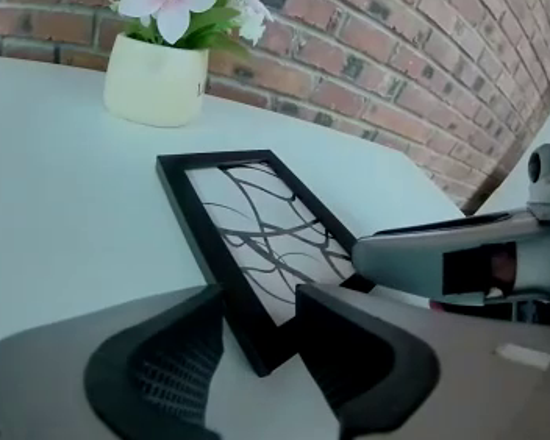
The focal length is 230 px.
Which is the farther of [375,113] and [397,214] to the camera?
[375,113]

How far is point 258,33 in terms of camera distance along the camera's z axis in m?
0.168

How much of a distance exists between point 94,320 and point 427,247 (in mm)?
142

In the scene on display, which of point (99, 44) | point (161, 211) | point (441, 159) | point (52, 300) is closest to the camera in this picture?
point (52, 300)

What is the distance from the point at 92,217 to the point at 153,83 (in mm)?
131

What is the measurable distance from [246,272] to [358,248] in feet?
0.241

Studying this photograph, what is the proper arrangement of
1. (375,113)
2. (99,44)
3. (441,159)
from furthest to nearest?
(441,159) > (375,113) > (99,44)

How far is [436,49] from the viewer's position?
33.7cm

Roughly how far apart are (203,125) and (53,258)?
194 millimetres

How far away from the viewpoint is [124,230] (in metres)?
0.121

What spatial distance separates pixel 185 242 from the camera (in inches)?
5.26

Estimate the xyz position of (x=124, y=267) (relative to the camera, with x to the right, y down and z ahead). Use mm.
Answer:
(-76, 27, 108)

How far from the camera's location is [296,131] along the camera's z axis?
1.048 ft

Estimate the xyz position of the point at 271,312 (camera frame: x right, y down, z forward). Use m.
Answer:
(-0.002, 0.046, 0.116)

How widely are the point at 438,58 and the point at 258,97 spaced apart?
37.5 cm

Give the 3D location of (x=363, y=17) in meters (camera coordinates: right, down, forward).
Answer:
(0.150, -0.311, 0.279)

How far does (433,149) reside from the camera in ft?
1.776

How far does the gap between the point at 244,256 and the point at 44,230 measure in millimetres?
113

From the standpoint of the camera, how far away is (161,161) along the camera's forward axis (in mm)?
153

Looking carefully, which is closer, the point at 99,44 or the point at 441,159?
the point at 99,44

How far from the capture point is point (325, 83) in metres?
0.357

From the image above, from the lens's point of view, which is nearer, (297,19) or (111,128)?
(111,128)

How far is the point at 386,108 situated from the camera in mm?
419
